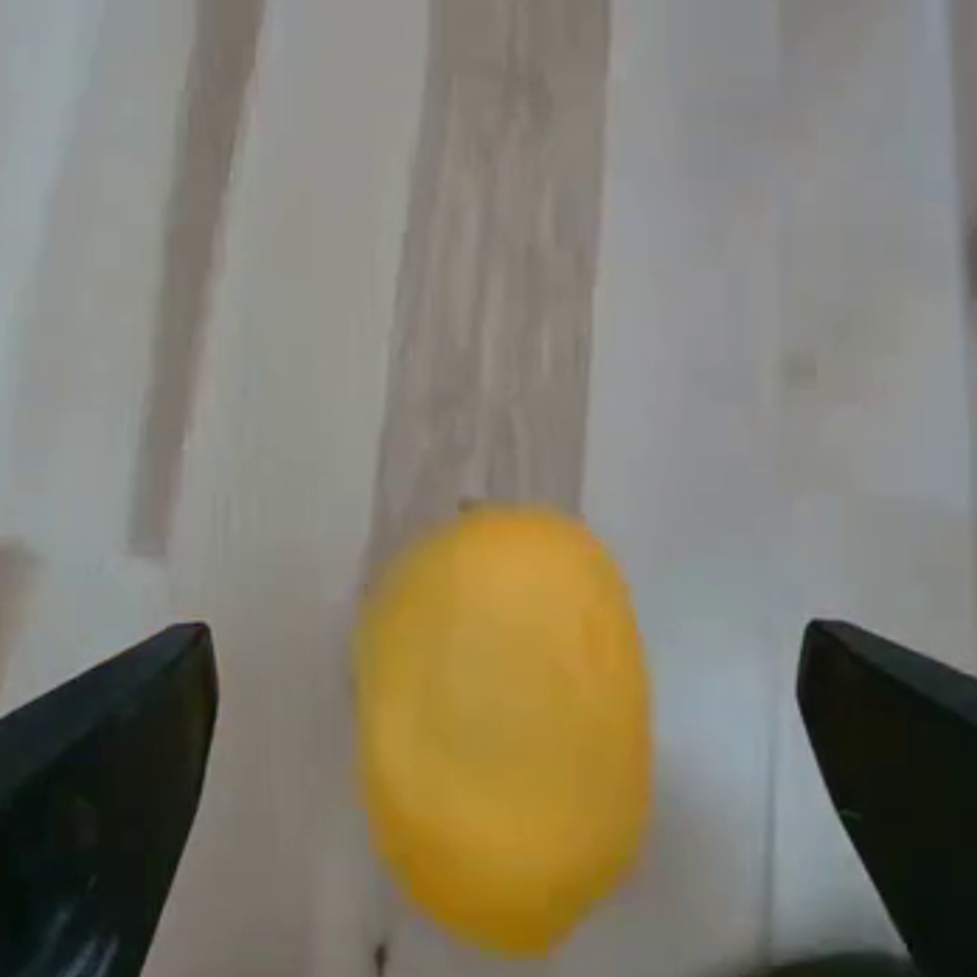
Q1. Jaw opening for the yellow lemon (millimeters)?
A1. 48 mm

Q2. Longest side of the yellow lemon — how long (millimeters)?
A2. 75 mm

